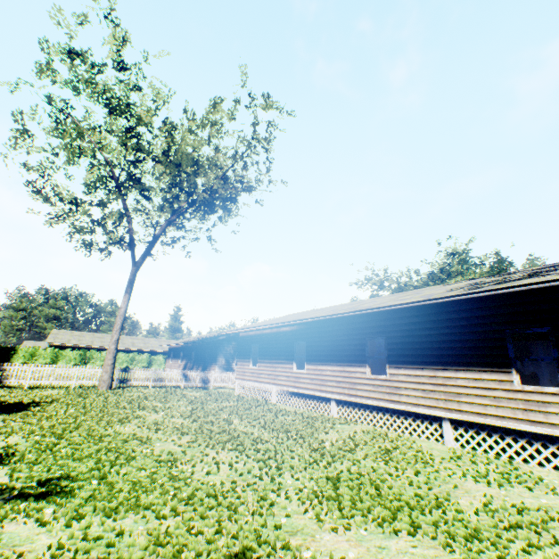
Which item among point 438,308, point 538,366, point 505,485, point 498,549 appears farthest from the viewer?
point 538,366

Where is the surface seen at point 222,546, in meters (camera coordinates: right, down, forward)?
(-0.69, 3.22, 3.44)

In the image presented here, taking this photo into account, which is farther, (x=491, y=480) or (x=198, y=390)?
(x=198, y=390)

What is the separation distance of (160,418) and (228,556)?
28.7 ft

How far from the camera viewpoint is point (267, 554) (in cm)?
337

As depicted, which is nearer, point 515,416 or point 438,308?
point 515,416

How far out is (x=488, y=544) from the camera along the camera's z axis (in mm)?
3753

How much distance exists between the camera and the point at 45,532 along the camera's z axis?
3569mm

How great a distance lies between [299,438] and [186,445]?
3475 millimetres

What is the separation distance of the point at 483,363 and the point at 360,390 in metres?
4.83

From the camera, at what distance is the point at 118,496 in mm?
4475

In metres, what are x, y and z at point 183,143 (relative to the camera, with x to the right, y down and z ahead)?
(-6.37, -8.98, 18.79)

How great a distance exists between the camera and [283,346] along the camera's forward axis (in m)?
17.0

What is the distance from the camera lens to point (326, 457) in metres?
7.00

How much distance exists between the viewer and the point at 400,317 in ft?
36.5

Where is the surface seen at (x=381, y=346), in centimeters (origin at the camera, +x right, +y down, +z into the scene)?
(556, 369, 1569)

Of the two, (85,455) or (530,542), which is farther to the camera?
(85,455)

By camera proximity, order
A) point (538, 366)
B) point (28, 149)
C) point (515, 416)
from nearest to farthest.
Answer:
point (515, 416)
point (538, 366)
point (28, 149)

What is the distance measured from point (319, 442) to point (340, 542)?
4804 mm

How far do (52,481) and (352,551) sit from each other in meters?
5.02

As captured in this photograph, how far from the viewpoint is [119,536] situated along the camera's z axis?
3.59 m

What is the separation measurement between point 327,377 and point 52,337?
46.2 metres

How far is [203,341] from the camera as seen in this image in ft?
97.9
